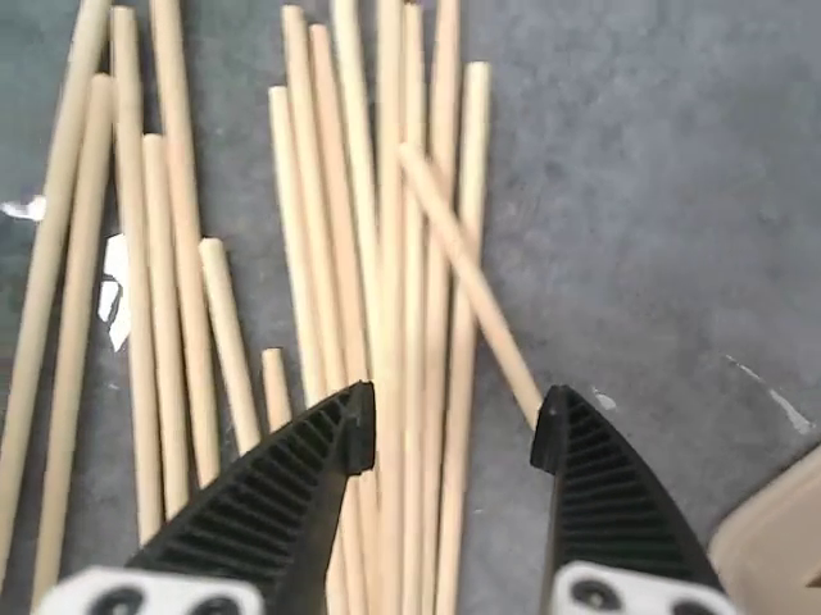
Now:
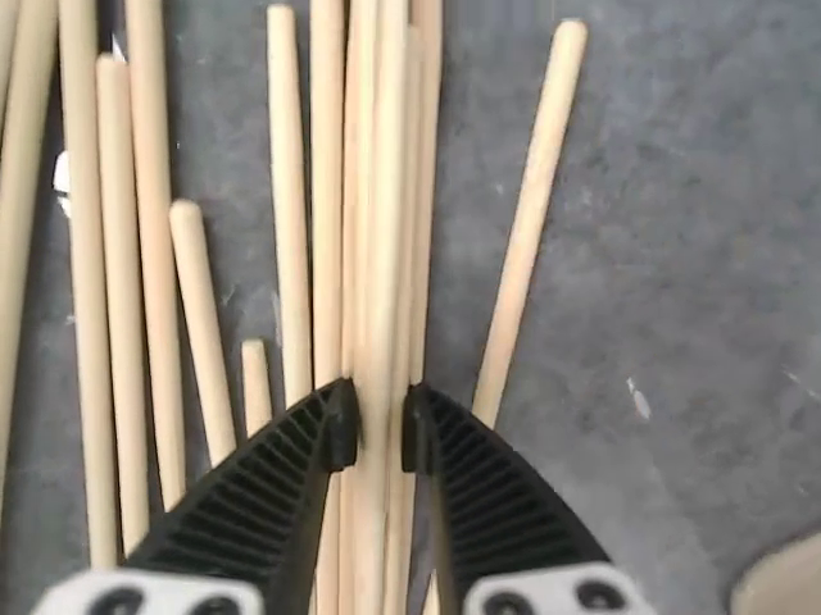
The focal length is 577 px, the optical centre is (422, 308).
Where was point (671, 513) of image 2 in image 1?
hidden
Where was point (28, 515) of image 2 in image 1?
[87, 518]
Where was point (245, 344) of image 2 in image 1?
[264, 350]
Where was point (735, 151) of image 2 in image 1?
[621, 164]
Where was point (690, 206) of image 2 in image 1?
[594, 209]
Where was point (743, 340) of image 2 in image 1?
[659, 314]
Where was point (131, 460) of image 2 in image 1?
[171, 459]
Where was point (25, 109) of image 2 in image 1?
[92, 182]
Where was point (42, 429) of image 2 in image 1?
[100, 439]
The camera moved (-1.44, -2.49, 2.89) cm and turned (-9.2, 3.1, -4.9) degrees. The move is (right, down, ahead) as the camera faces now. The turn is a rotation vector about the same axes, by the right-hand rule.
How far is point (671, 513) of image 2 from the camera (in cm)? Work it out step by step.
Match in image 1: hidden, so can't triangulate
Depth by eye ≈ 14.0 cm
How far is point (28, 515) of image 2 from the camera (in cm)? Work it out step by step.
Match in image 1: (87, 518)
Lens distortion: small
Without the rotation = (87, 518) rotated by (9.2, -3.1, 4.9) degrees = (46, 393)
Disparity in y = 393 − 515 = -122 px
Pixels from centre = 393 − 308 = 85 px
Depth = (focal length × move down − pixels from centre × move ahead) ÷ disparity = (577 × (-2.49) − 85 × 2.89) ÷ (-122) = (-1436.73 − 245.65) ÷ (-122) = -1682.38 ÷ (-122) = 13.8 cm
